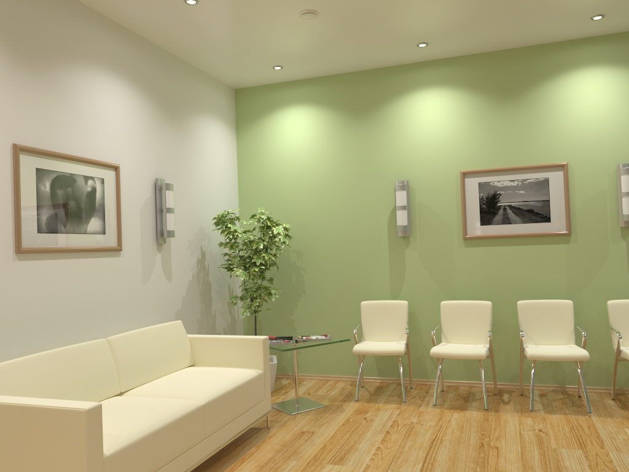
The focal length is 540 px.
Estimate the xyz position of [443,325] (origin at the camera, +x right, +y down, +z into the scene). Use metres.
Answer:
(1.27, 0.88, 5.33)

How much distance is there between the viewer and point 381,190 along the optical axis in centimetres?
581

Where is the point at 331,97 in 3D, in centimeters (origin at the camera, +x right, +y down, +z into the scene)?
(19, -153, 601)

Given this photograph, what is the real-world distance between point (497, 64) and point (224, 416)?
419cm

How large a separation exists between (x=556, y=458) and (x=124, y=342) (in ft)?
9.97

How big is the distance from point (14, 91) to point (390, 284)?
12.6ft

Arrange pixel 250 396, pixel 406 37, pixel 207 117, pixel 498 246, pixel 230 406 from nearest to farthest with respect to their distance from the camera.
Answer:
pixel 230 406
pixel 250 396
pixel 406 37
pixel 498 246
pixel 207 117

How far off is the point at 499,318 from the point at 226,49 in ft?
12.2

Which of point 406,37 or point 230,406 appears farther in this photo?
point 406,37

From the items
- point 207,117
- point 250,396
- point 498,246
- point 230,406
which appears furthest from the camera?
point 207,117

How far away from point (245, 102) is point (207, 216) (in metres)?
1.53

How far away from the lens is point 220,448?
3.67 m

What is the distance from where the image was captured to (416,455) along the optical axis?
3733mm

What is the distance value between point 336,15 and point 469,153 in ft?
6.55

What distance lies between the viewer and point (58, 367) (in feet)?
10.7

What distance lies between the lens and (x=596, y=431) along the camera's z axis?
4082 mm

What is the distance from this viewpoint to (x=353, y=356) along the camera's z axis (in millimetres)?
5889

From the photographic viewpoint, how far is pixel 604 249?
16.7 ft

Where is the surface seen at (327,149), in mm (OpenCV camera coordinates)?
(139, -953, 6013)

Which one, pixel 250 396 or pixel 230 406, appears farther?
pixel 250 396

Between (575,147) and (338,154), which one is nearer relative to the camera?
(575,147)

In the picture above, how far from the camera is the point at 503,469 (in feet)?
11.3

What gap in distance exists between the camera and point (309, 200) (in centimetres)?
607
